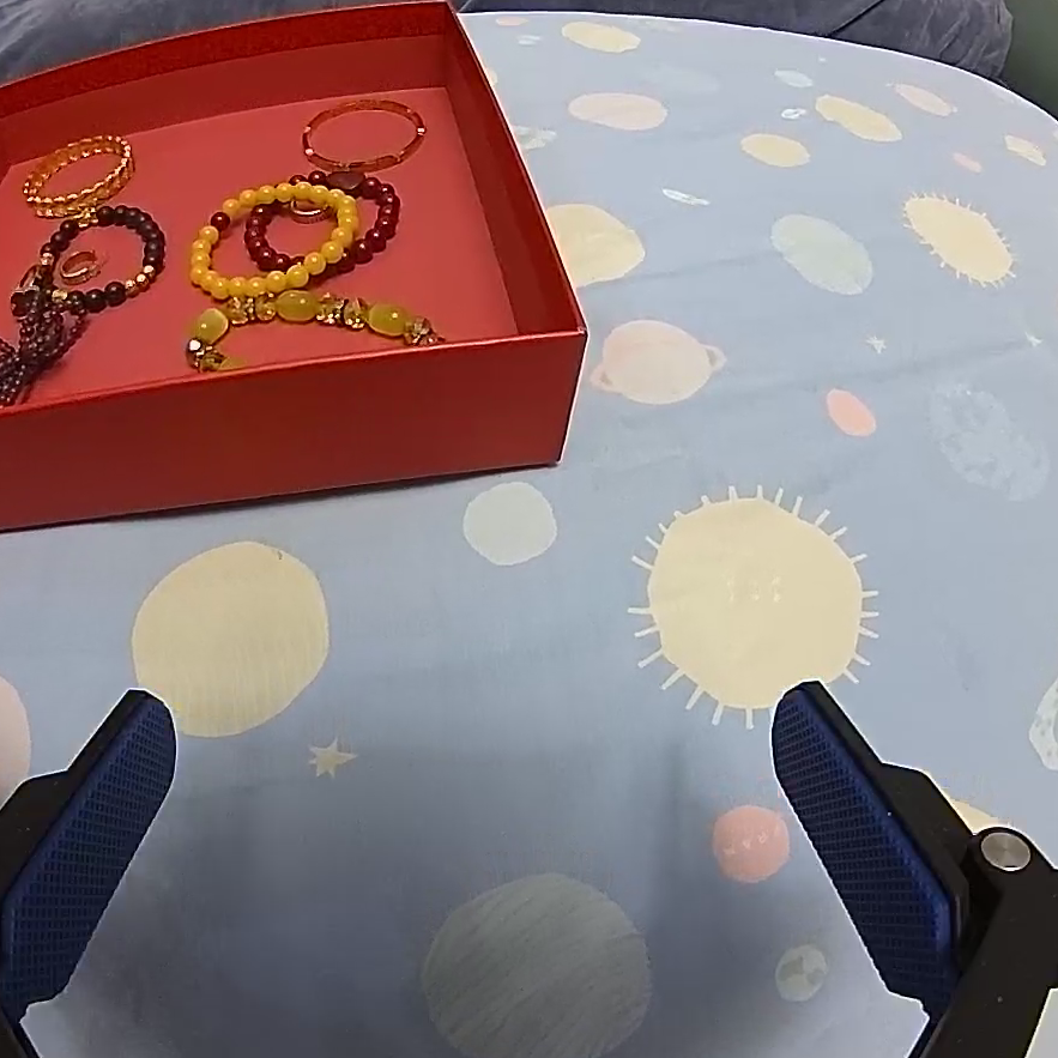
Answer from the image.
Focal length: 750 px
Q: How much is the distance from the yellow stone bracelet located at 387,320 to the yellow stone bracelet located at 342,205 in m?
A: approx. 0.060 m
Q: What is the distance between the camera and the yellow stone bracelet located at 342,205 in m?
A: approx. 0.249 m
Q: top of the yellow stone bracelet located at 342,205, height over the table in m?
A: approx. 0.015 m
